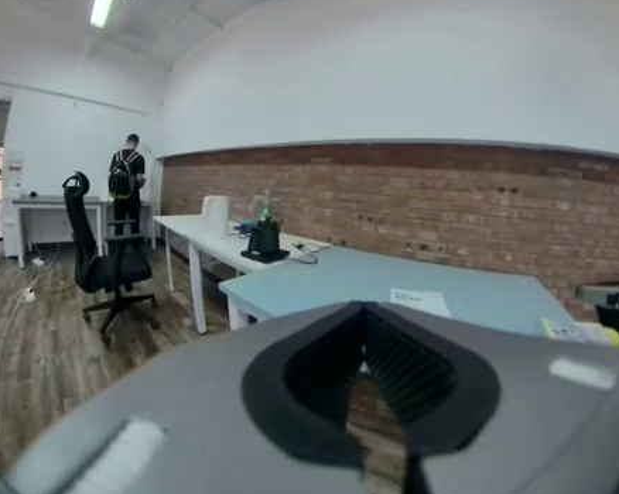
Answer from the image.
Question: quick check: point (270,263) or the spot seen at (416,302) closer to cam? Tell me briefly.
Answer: Looks like the spot seen at (416,302).

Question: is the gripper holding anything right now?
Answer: No, the gripper isn't holding anything.

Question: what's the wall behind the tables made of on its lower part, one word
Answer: brick

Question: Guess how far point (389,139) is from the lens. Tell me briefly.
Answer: Roughly 93.1 centimeters from the viewpoint.

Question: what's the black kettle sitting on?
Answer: its black base on the white table

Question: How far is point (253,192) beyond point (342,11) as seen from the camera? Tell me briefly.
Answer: 86.4 centimeters.

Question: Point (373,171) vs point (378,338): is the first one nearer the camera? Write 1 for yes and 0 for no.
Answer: 0

